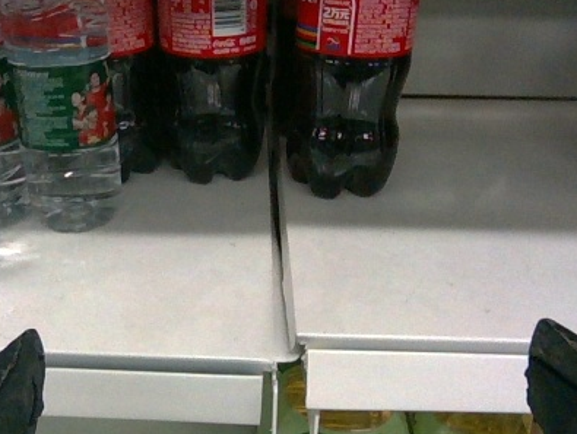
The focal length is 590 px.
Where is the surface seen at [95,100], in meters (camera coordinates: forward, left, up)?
(0.349, 0.119, 0.072)

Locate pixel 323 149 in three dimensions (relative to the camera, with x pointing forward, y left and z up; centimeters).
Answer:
(41.3, -2.4, 4.7)

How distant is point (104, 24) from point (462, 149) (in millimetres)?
317

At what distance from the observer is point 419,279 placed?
0.351 m

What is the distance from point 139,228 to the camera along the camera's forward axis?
1.299 feet

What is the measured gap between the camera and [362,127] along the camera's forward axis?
0.408 meters

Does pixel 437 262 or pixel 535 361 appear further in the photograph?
pixel 437 262

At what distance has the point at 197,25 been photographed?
1.257ft

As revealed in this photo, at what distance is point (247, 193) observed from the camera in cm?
44.8

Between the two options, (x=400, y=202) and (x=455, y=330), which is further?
(x=400, y=202)

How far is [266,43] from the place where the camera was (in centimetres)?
42.6

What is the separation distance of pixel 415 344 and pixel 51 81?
0.250 metres

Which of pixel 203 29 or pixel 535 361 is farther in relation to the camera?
pixel 203 29

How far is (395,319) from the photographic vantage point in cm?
31.7

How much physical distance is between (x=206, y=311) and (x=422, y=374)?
12.0 cm

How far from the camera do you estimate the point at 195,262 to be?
0.368 m

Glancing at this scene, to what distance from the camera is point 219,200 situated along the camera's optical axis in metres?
0.434

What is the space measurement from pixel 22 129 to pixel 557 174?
1.323ft

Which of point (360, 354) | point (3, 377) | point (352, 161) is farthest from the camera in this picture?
point (352, 161)

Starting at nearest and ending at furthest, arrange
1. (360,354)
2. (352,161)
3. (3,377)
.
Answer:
(3,377)
(360,354)
(352,161)

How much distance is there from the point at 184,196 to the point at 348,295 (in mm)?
164

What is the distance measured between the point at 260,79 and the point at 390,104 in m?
0.097

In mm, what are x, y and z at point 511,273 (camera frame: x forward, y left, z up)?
(362, -132, -34)
